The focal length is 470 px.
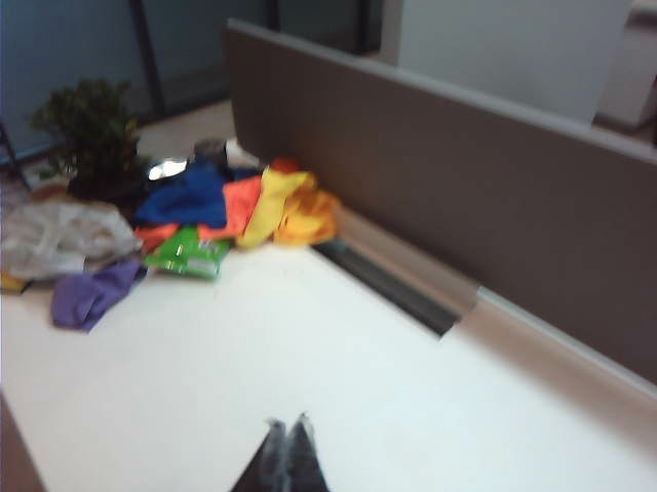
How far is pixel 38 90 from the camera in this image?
249.4 cm

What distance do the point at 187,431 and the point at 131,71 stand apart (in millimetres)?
2697

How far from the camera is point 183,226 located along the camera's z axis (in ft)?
3.03

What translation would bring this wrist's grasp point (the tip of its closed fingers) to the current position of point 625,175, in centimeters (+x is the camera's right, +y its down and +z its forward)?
(37.1, -12.3, 48.7)

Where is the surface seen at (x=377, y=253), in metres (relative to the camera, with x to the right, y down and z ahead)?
(0.088, 0.019, 0.961)

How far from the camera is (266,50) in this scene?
39.62 inches

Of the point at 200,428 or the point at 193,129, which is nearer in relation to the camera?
the point at 200,428

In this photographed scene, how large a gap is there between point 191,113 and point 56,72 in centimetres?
84.5

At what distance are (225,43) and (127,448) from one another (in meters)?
0.89

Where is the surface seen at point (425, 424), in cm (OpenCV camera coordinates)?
(13.0, 25.7, 66.8)

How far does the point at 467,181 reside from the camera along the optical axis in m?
0.77

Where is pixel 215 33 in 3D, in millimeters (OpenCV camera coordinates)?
(-777, -1378, 3055)

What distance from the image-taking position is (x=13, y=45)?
2.33 meters

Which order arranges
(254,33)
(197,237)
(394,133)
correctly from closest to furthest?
(394,133) → (197,237) → (254,33)

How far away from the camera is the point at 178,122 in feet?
10.06

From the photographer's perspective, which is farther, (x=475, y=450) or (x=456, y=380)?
(x=456, y=380)

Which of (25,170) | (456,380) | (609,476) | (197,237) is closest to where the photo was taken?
(609,476)

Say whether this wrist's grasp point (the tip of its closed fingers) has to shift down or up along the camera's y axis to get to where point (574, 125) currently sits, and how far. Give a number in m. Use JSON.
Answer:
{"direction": "up", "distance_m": 0.196}

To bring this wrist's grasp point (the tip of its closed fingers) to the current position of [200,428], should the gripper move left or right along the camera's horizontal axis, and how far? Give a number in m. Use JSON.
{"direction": "left", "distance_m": 0.180}

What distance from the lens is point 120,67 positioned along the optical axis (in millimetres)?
2748

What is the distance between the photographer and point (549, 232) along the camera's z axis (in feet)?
2.28

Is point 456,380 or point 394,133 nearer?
point 456,380

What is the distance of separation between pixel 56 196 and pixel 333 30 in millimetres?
3056

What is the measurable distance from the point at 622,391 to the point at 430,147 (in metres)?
0.48

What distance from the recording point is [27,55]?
7.828 ft

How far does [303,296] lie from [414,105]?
39.3 cm

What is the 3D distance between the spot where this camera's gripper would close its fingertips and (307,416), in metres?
0.62
